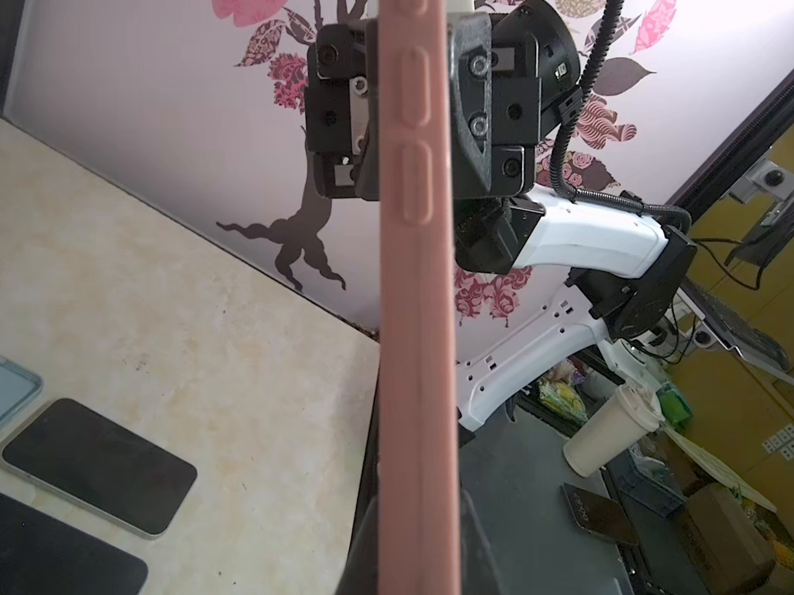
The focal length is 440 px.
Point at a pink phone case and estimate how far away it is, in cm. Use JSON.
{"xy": [419, 531], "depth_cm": 5.7}
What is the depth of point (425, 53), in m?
0.067
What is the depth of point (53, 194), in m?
0.609
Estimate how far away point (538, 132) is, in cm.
20.1
